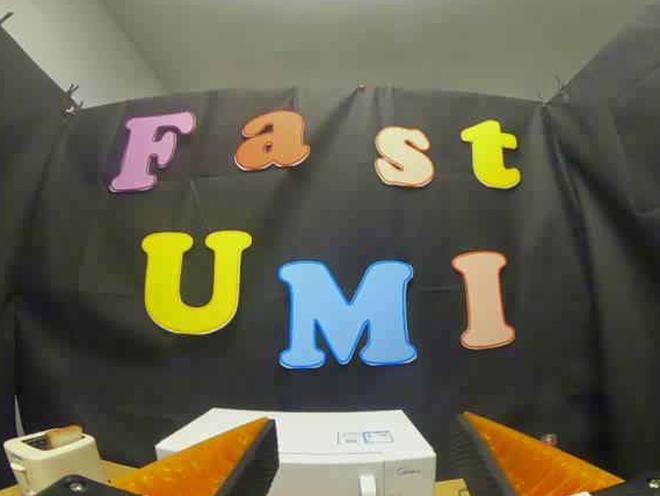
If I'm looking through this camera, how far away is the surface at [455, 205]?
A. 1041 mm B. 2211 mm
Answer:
A
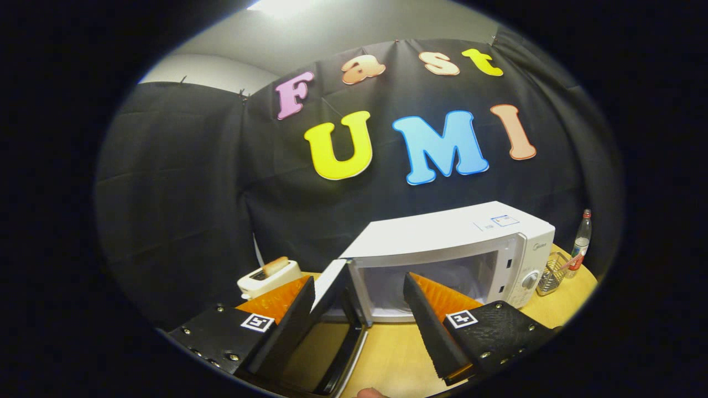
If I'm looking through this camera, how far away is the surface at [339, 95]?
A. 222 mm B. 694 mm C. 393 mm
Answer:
B
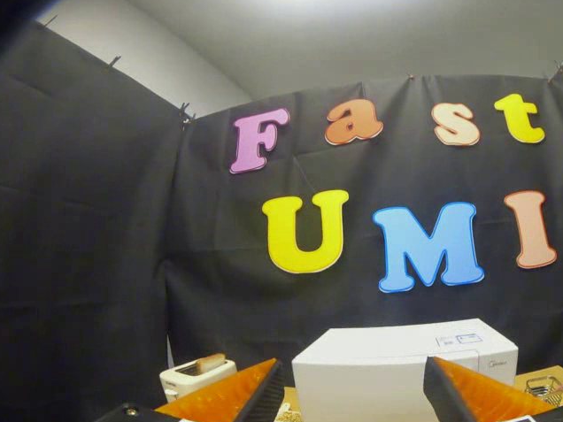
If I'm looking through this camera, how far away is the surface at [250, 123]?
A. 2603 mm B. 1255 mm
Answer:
B
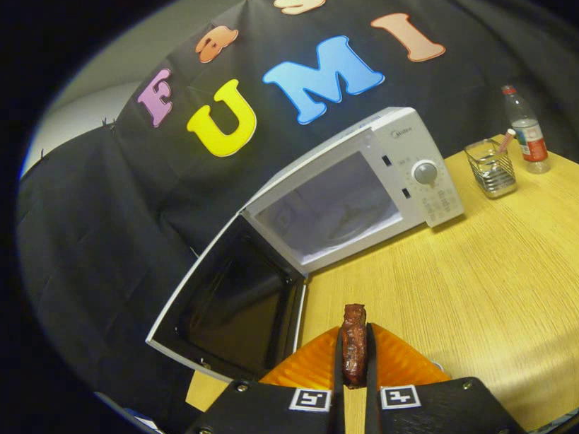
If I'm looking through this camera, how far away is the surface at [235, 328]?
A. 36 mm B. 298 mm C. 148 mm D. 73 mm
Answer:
B
